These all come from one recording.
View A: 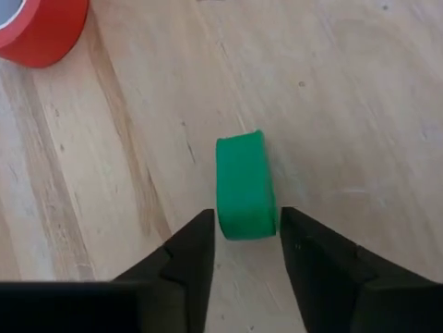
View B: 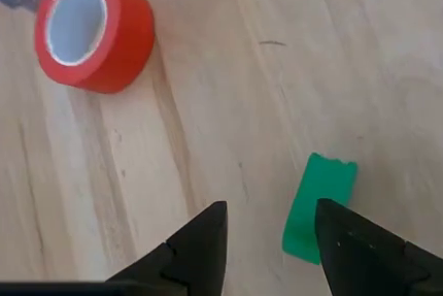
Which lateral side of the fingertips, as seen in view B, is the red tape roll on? left
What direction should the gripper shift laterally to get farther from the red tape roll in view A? right
